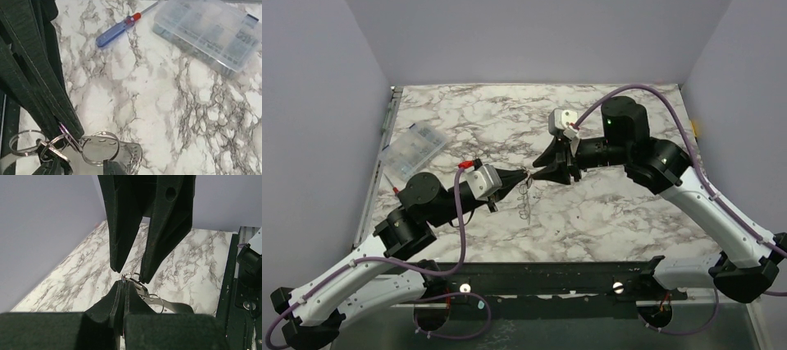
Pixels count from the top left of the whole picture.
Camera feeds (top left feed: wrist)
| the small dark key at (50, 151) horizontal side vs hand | left |
